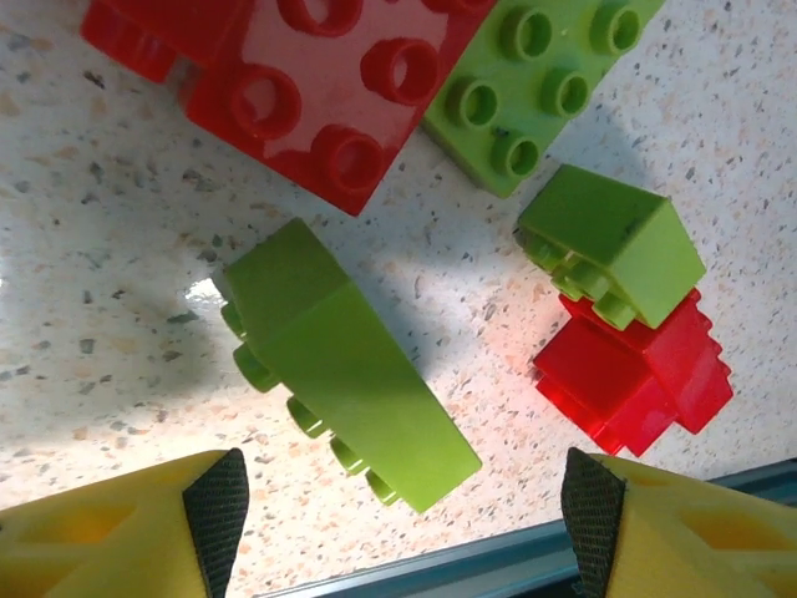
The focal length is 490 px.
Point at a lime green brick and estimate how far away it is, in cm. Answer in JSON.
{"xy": [314, 336], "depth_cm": 7.9}
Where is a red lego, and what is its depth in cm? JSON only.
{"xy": [635, 380], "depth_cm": 13.1}
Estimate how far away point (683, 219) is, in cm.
15.6
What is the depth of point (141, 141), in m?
0.081
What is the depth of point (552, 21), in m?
0.089
